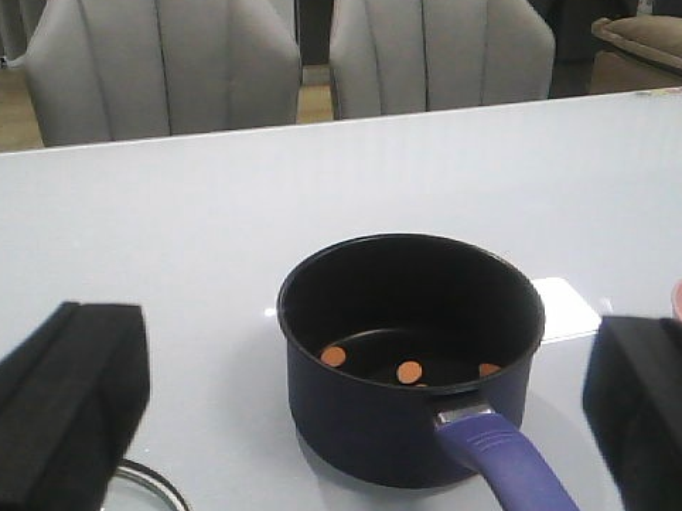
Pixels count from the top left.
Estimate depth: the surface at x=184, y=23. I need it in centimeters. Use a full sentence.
The surface at x=184, y=23 sits 133.4 centimeters from the camera.
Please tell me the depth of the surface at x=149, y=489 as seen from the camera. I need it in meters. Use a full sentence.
Along the camera's viewing axis, the surface at x=149, y=489 is 0.430 meters out.
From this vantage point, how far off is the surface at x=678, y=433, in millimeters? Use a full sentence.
Looking through the camera, the surface at x=678, y=433 is about 83 millimeters away.
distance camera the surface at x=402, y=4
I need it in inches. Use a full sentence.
The distance between the lens and the surface at x=402, y=4 is 55.2 inches.
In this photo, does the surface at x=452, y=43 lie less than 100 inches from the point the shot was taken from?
Yes.
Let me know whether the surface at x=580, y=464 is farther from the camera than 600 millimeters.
No.
